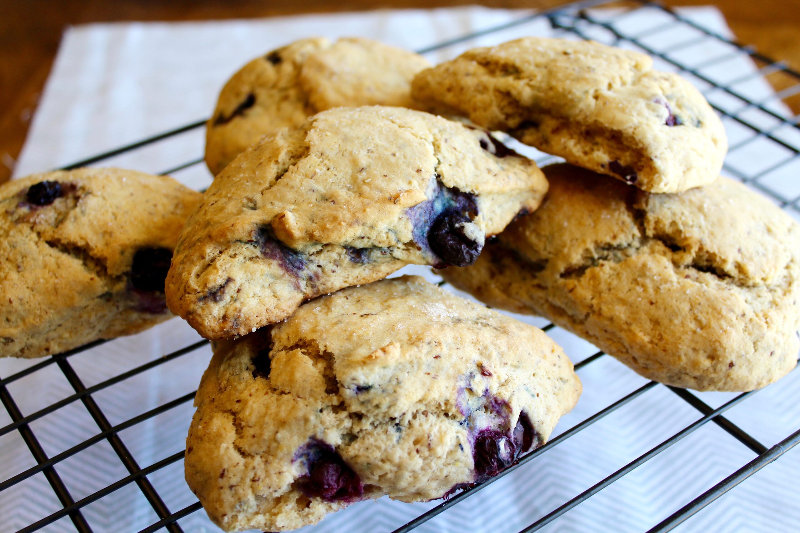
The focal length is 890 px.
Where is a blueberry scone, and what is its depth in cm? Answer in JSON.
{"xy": [342, 212], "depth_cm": 20.6}
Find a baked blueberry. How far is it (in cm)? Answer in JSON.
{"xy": [328, 474], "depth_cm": 19.6}
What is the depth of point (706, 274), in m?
0.23
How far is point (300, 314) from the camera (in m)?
0.21
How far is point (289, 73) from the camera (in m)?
0.28
